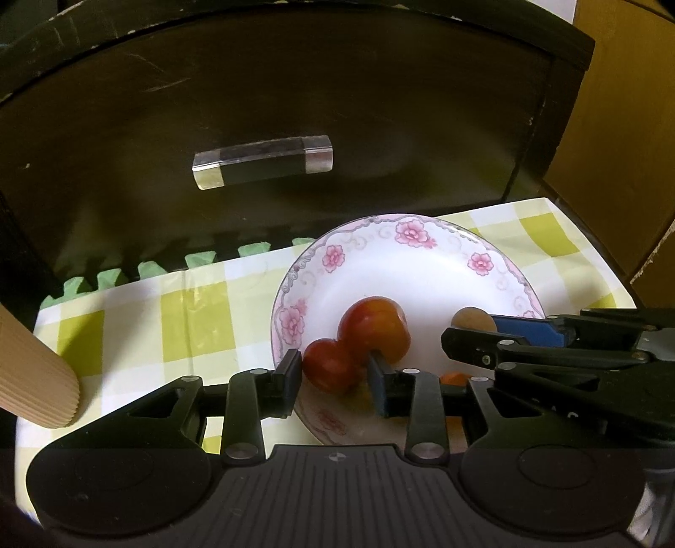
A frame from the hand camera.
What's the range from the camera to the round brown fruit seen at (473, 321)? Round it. 17 centimeters
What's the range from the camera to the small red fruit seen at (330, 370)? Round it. 16 centimeters
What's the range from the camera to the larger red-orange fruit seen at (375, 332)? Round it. 17 centimeters
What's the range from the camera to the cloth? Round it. 21 centimeters
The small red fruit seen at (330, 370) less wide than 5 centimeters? Yep
